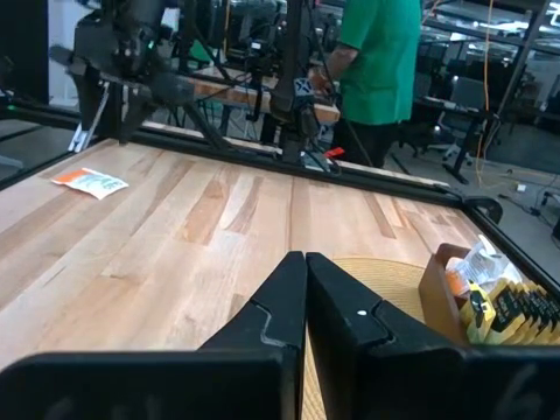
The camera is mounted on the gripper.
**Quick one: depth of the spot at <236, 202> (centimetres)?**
56.4 cm

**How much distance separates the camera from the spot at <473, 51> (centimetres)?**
338.6 cm

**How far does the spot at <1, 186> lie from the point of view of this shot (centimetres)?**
47.2 cm

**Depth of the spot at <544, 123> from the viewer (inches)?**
140.5 in

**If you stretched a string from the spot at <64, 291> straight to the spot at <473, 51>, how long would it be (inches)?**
153.9 in

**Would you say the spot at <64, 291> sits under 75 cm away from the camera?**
yes

